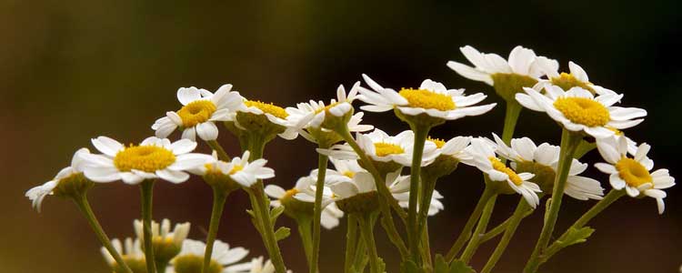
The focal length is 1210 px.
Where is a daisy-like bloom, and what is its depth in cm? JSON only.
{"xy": [423, 101], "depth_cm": 18.2}
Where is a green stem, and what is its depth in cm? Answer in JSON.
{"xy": [415, 190], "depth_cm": 17.9}
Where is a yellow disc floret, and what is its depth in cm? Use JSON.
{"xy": [144, 158], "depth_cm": 17.8}
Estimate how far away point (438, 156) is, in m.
0.185
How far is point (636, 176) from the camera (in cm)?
18.5
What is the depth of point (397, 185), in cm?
19.1
